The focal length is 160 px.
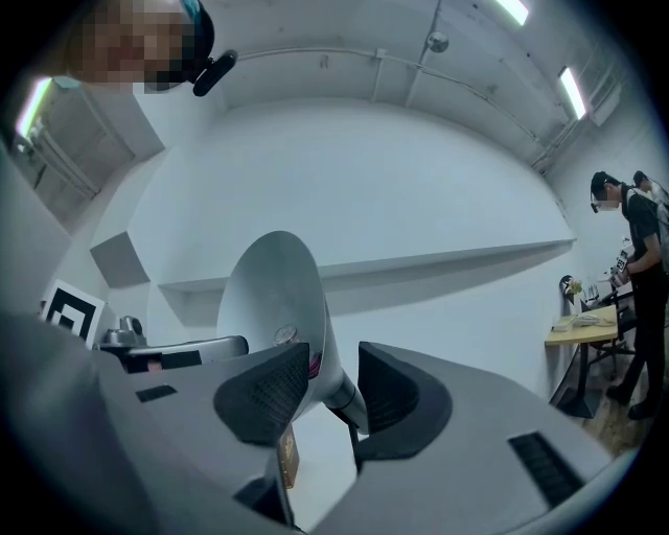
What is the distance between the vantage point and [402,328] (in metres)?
0.566

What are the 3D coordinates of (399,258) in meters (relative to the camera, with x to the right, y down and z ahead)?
(0.225, -0.019, 0.515)

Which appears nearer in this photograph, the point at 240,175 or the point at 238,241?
the point at 238,241

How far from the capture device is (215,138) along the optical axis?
0.670 m

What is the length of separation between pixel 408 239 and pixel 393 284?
0.201 m

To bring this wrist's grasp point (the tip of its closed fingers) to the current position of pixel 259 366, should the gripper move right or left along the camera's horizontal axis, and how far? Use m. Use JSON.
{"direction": "left", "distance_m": 0.027}

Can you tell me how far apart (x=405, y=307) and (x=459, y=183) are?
2.510ft

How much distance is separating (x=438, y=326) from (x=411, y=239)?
15.36 inches

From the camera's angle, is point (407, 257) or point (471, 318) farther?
point (471, 318)

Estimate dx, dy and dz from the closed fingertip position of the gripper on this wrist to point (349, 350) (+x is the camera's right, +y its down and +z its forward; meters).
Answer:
(0.065, 0.260, 0.423)

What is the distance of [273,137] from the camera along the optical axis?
67.0cm

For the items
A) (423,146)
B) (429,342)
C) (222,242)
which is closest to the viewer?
(222,242)

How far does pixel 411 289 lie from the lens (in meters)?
0.625

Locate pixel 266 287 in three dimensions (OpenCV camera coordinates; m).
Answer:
(-0.068, 0.024, 0.151)

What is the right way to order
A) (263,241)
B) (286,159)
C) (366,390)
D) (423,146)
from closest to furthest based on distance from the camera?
(366,390) < (263,241) < (286,159) < (423,146)

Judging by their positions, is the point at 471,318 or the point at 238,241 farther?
the point at 471,318

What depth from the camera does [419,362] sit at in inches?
2.59

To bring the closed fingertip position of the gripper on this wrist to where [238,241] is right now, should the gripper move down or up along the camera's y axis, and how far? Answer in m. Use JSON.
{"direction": "up", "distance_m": 0.127}

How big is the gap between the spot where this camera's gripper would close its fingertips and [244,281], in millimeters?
104

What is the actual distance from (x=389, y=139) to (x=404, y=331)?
3.255 ft

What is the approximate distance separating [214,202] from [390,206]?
699 mm

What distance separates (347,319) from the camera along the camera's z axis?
0.571m

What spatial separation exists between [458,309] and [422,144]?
96.7 cm

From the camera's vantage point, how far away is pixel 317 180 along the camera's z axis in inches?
23.32

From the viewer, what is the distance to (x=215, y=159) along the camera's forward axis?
61.4 cm

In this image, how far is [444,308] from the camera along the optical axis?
600mm

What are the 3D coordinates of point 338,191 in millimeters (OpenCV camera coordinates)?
(17, -280, 578)
